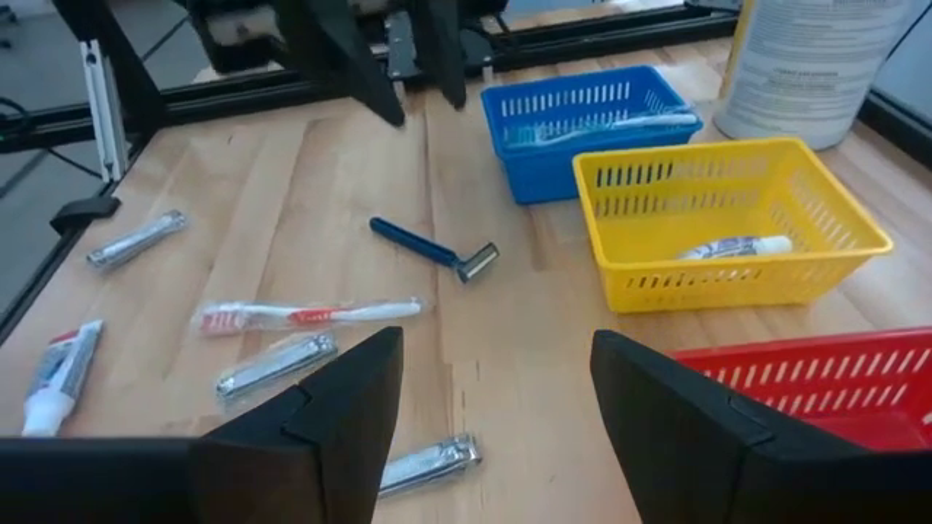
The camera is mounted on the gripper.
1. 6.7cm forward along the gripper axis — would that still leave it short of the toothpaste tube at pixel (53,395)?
yes
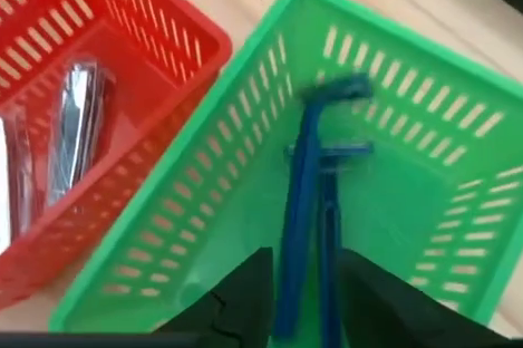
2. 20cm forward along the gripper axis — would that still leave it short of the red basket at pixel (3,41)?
no
